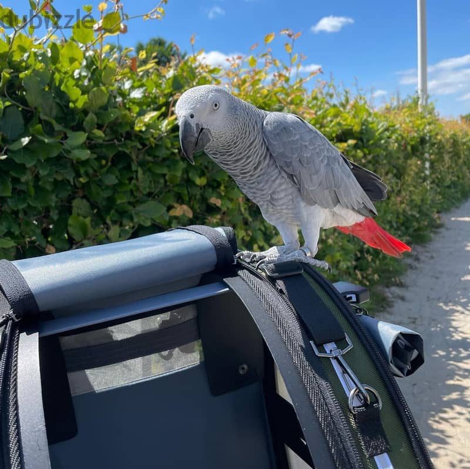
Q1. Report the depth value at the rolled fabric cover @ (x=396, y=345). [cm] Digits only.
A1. 59.2

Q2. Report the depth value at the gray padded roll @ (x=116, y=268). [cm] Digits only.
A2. 58.8

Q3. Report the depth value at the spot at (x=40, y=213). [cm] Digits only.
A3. 88.4

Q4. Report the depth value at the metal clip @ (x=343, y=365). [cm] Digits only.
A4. 53.8

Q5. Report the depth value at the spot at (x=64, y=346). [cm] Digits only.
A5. 65.7

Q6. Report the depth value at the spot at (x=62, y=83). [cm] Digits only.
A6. 87.2

